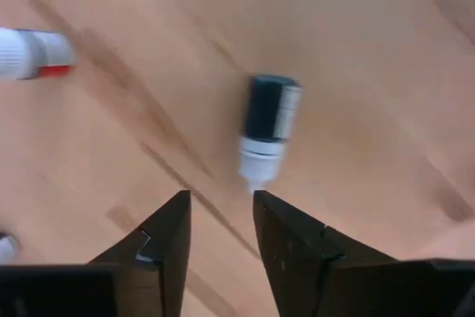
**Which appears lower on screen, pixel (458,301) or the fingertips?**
Pixel (458,301)

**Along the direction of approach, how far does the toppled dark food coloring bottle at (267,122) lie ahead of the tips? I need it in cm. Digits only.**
1.7

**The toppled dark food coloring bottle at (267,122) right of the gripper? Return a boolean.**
True

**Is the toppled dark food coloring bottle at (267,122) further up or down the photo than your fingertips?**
Up

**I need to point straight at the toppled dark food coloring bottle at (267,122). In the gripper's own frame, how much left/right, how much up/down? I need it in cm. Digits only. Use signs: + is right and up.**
[1.7, 2.8]

